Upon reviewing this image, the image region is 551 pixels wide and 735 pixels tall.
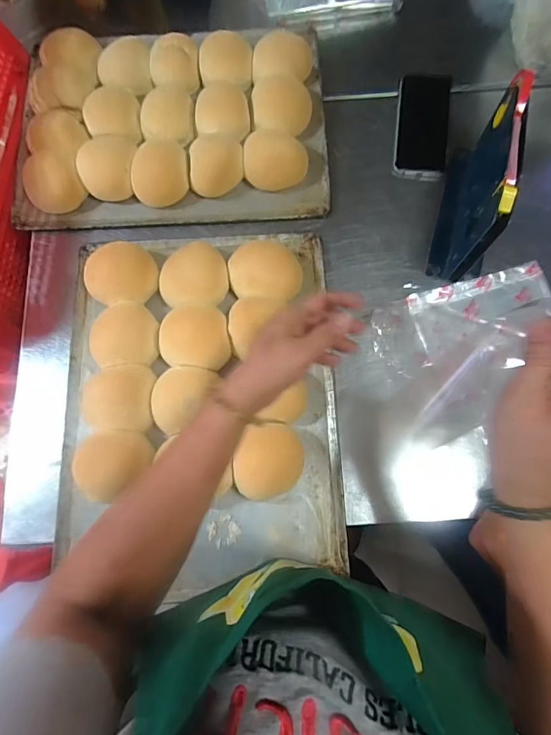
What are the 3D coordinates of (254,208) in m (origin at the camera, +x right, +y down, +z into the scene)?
(-0.029, -0.227, 0.585)

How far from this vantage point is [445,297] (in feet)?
1.753

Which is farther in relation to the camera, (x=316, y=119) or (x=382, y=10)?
(x=382, y=10)

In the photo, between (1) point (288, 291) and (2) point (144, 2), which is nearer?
(1) point (288, 291)

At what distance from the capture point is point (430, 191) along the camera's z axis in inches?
23.36

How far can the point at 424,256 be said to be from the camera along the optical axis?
1.848 feet

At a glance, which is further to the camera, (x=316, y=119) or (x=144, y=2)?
(x=144, y=2)

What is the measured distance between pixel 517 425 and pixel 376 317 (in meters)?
0.292

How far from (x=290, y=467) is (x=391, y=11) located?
30.54 inches

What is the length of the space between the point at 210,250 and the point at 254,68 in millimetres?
316

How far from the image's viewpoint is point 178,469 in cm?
33.0

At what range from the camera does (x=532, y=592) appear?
0.268 metres

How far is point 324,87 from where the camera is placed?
64.0cm

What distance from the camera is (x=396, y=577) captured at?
1.125 meters

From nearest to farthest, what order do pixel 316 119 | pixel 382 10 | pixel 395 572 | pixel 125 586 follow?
pixel 125 586, pixel 316 119, pixel 382 10, pixel 395 572

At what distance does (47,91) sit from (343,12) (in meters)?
0.499

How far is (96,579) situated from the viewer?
280 millimetres

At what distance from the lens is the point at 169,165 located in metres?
0.560

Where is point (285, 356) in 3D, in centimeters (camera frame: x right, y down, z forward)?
(0.9, -0.9, 34.2)

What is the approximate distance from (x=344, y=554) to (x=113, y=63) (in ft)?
2.512

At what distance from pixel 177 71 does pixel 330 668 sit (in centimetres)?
75.7

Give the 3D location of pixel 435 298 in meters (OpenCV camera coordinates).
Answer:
(0.210, -0.091, 0.535)

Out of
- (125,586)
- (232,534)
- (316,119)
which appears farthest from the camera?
(316,119)
